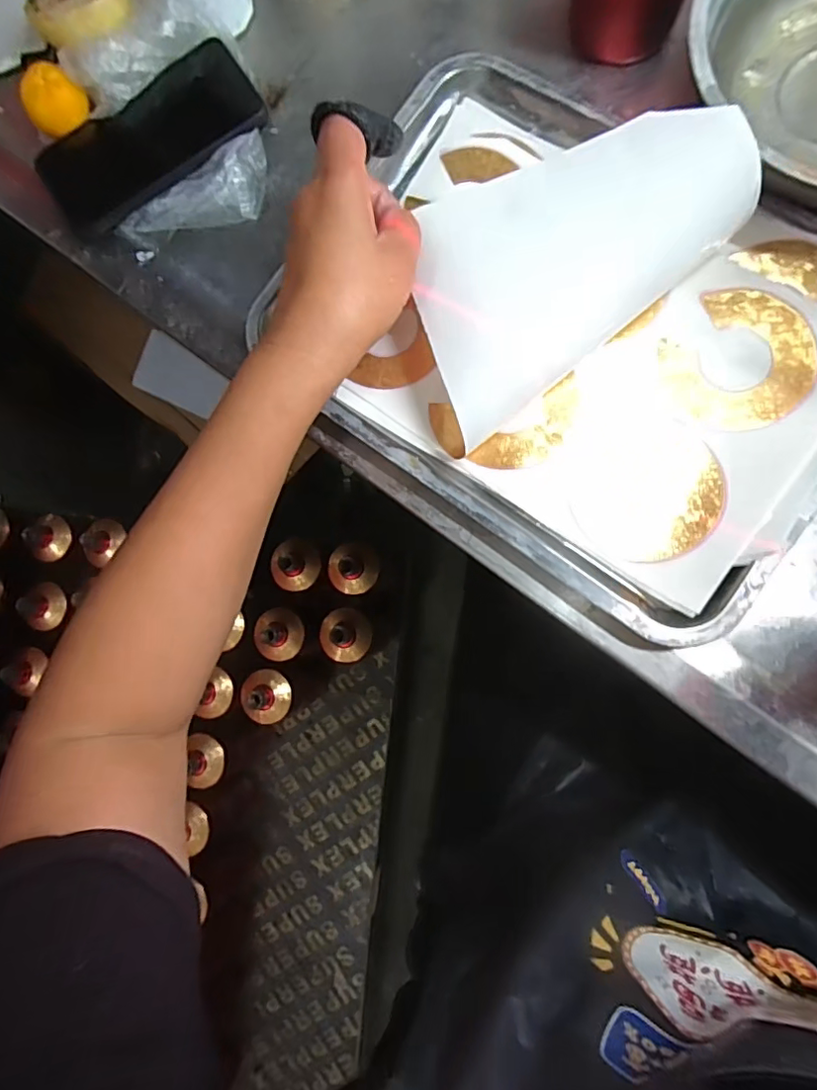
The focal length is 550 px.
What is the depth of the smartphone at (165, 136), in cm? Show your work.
Opposite edges: (57, 205), (248, 76)
Physical size across the view ≈ 17.0 cm
Size in pixels = √((248 − 57)² + (205 − 76)²) = 230 px
Distance = focal length × physical size / size in pixels = 550 × 17.0 / 230 = 40.7 cm
